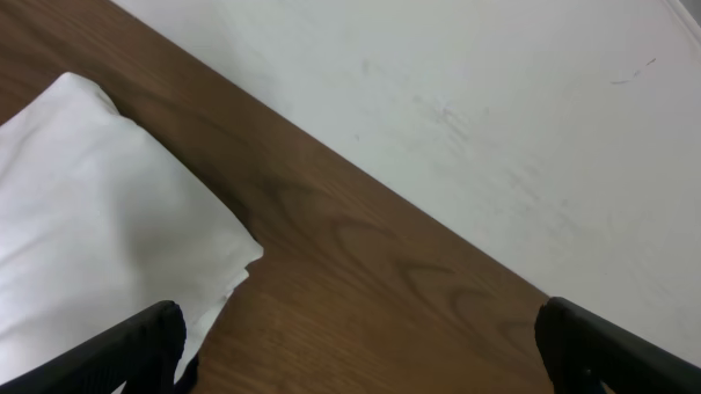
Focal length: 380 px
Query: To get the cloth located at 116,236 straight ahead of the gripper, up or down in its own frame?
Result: down
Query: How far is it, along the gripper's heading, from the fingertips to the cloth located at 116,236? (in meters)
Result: 0.133
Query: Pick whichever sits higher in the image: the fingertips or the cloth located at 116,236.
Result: The cloth located at 116,236
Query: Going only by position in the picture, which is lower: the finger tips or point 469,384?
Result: Point 469,384
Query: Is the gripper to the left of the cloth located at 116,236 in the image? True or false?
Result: False
